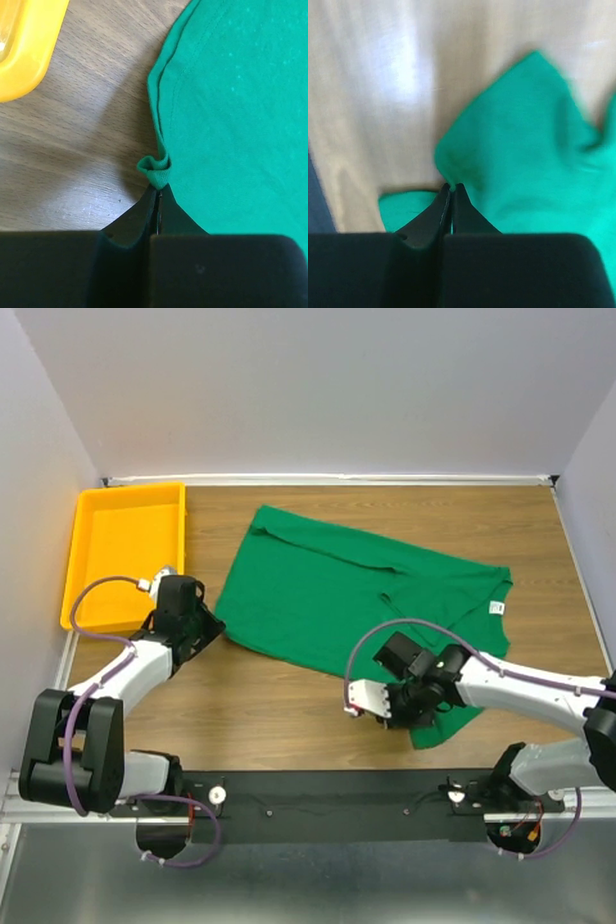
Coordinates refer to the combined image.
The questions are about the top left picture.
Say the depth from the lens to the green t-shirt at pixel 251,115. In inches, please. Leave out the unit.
9.1
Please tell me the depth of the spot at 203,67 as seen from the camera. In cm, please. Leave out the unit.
19.3
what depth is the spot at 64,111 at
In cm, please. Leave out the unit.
15.5
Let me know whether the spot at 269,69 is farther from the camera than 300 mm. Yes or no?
No
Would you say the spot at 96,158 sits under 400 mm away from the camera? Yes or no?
Yes
